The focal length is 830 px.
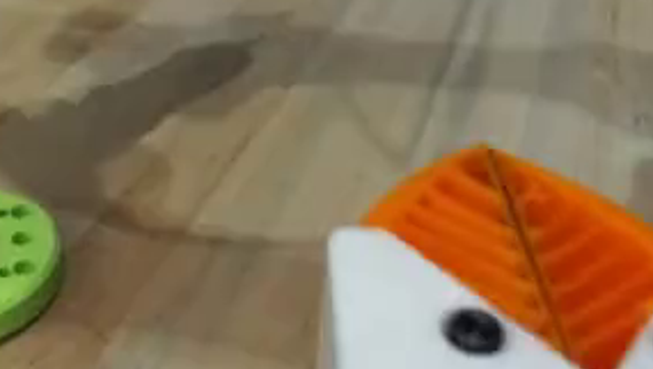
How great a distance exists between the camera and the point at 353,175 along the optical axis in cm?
46.4

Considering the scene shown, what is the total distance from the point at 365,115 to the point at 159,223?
0.157 metres

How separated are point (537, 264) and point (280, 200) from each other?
1.015 ft

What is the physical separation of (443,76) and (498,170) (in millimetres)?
408

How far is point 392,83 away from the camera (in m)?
0.546

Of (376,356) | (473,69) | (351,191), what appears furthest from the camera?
(473,69)

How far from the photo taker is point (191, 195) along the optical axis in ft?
1.436

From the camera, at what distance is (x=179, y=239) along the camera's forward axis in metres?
0.410

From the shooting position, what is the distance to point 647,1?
68.6 cm

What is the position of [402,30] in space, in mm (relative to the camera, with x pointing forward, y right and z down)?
(607, 55, -113)

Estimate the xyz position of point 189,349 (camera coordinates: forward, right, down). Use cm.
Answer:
(35.9, -5.9, 6.9)

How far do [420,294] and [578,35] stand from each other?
551 mm

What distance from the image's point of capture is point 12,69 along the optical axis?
20.35 inches

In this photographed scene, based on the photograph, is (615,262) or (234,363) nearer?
(615,262)

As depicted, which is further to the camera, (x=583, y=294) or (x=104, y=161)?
(x=104, y=161)

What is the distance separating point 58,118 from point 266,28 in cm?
17.5

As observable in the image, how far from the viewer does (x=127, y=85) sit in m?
0.514

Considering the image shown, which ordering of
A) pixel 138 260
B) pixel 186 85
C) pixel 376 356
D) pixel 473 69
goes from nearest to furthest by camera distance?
1. pixel 376 356
2. pixel 138 260
3. pixel 186 85
4. pixel 473 69

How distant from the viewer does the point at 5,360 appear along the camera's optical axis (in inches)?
13.52

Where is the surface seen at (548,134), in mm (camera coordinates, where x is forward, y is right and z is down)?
(516, 136, -31)

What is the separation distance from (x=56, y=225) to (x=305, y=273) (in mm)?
125

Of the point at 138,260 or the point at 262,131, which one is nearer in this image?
the point at 138,260

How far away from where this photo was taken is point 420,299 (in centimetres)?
11.8
